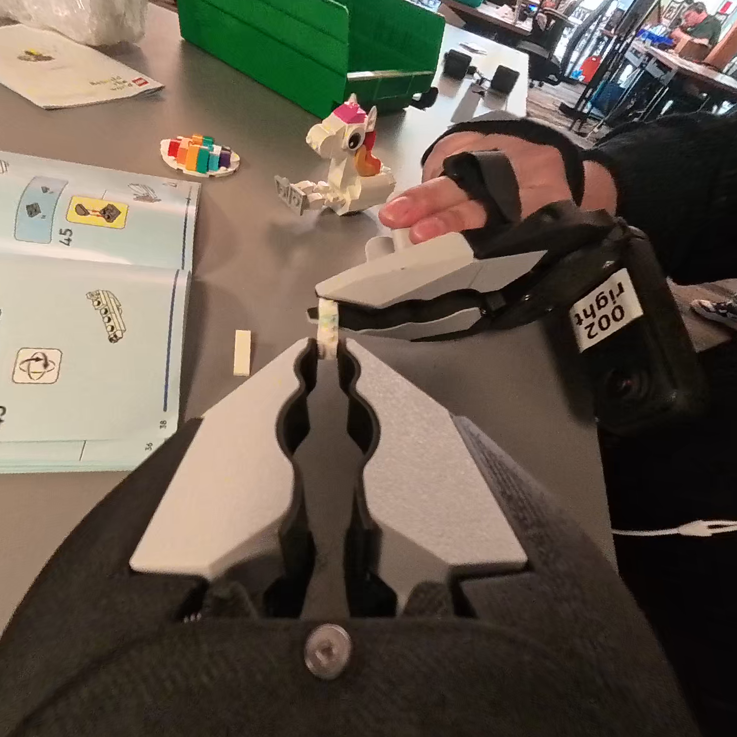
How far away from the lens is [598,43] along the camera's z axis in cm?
454.4

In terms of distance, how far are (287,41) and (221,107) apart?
0.355ft

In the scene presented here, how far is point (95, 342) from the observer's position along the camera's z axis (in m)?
0.168

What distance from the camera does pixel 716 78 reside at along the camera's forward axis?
11.382 ft

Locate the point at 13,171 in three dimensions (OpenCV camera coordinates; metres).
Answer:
(-0.215, -0.118, 0.222)

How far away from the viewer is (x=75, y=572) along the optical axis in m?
0.057

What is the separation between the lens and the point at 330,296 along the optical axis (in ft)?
0.534

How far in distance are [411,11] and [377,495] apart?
0.673m

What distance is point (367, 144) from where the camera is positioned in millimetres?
306

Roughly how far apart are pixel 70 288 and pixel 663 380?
0.277 meters

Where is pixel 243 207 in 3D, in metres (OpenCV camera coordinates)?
(-0.101, -0.126, 0.307)

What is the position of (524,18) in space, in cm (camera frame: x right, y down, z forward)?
(130.0, -301.7, 368.3)

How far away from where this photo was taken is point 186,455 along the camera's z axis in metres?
0.080

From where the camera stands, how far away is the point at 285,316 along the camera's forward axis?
0.241 meters

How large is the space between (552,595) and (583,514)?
17.8cm

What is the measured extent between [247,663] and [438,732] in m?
0.023

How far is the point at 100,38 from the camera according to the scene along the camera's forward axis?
0.396 metres
